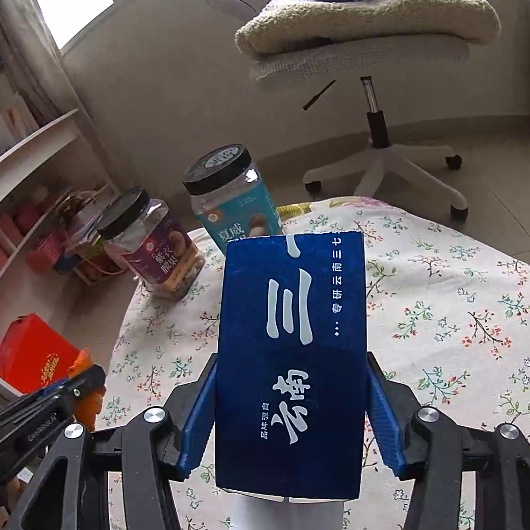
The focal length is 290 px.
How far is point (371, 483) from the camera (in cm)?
19.4
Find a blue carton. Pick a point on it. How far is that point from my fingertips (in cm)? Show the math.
Where the fingertips would meet: pixel (296, 368), depth ≈ 12.9 cm
Blue carton: pixel (292, 332), depth ≈ 10.4 cm
Forward = object depth - fingertip depth = 10.4 - 12.9 = -2.5 cm
Right of the fingertips ≈ -0.2 cm
Down from the fingertips ≈ -2.1 cm
Total distance = √(forward² + right² + down²) = √((-2.5)² + (-0.2)² + (-2.1)²) = 3.3 cm
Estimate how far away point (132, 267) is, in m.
0.386
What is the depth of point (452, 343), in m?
0.250
